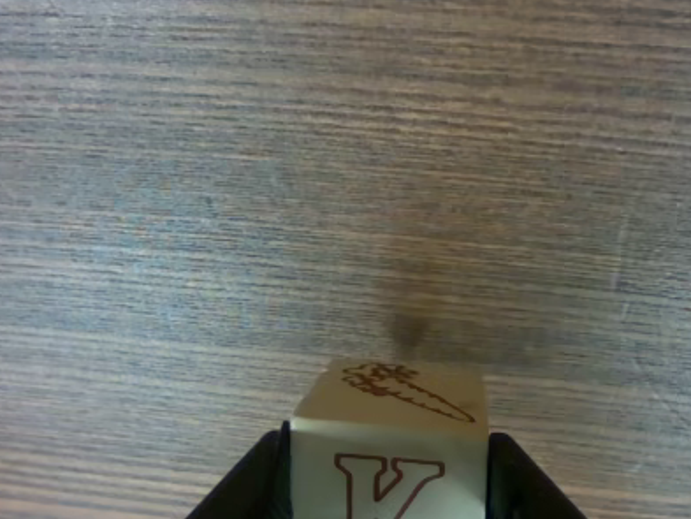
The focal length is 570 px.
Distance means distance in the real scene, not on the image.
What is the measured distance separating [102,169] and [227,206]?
2.7 centimetres

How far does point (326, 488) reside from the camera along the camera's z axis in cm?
8.9

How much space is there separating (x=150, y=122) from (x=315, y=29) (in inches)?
1.50

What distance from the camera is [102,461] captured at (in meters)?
0.17

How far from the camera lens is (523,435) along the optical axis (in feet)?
0.45

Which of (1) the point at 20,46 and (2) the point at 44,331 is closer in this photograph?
(1) the point at 20,46

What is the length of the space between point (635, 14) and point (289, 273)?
8.1 centimetres

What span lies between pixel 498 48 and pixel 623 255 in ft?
0.16

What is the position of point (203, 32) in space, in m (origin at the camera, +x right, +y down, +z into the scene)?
(-0.025, -0.040, 0.102)

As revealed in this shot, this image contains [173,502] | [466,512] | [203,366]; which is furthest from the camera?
[173,502]

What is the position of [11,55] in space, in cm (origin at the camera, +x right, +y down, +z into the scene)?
(-6.3, -3.9, 11.1)

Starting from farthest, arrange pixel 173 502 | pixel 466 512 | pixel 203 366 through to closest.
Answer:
pixel 173 502, pixel 203 366, pixel 466 512

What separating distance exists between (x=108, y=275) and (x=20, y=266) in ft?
0.07

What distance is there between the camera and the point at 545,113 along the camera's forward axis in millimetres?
98

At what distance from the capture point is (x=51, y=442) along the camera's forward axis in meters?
0.17

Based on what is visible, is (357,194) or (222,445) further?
(222,445)

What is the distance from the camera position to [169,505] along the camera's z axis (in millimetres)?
175

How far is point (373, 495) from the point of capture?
0.289 ft

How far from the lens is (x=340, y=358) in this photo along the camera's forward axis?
0.13 meters

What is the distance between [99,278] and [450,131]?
0.09 meters

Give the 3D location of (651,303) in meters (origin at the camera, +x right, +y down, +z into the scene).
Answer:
(0.063, 0.009, 0.112)

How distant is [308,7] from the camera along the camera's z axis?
0.317 ft

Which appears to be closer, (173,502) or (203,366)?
(203,366)
